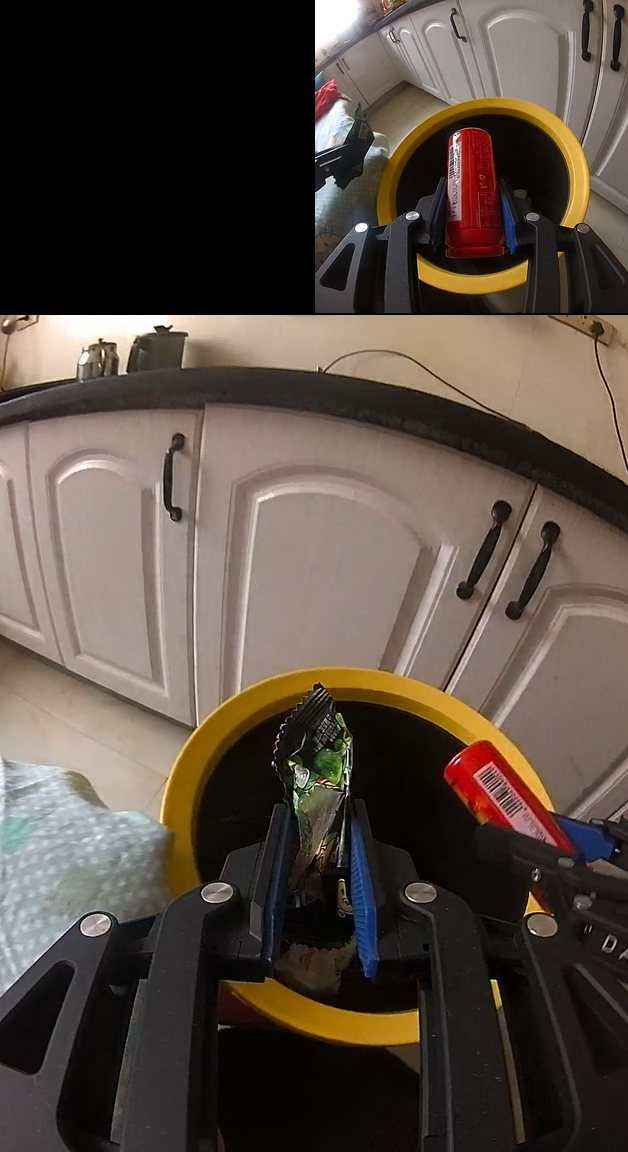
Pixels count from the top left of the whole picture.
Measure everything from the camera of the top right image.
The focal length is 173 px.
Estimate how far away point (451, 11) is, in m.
0.43
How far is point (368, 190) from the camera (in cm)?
19.9
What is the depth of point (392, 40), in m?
1.02
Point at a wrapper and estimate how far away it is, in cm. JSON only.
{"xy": [360, 125], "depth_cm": 12.7}
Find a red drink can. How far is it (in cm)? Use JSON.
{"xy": [472, 181], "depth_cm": 10.2}
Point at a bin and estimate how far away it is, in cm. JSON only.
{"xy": [577, 159], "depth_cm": 16.8}
